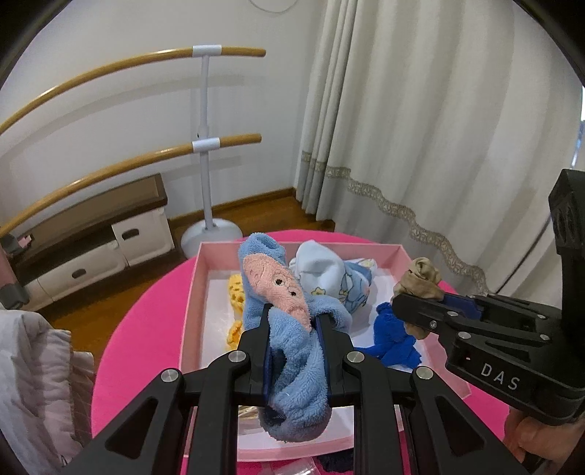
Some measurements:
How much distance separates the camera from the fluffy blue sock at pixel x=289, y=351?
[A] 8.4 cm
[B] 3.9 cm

A

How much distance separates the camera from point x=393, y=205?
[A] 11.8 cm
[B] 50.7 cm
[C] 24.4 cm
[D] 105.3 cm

D

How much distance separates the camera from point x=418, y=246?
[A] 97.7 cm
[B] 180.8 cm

A

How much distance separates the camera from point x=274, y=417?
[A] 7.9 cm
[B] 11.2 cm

A

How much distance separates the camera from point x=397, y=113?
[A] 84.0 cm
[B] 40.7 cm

A

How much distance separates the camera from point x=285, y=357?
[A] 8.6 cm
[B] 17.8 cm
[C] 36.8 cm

A

